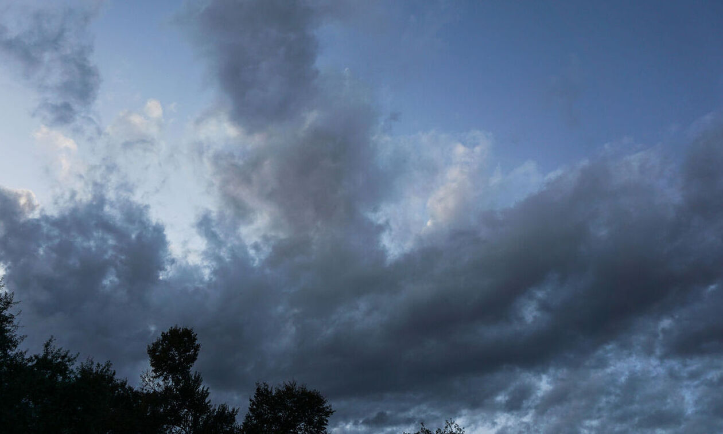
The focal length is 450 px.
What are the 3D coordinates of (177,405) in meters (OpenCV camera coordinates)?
(-22.56, 23.16, 54.97)

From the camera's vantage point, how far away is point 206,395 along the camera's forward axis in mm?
56719

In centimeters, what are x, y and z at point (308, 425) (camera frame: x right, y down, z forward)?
(-775, 3048, 6538)

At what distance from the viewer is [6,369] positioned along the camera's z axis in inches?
1384

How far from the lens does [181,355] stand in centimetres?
5962

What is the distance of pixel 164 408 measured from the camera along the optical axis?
5422 centimetres

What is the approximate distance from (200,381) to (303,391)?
16274 millimetres

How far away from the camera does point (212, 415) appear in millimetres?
56188

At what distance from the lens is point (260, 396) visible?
68062 millimetres

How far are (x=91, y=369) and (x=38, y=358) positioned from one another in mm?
5642

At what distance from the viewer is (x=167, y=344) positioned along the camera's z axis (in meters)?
60.2

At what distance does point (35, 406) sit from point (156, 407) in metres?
19.0

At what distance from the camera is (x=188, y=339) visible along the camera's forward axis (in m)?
61.1

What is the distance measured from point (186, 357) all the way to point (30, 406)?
2481 cm

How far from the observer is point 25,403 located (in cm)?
3528

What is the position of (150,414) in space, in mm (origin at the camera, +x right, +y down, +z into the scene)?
(-25080, 23544, 53281)
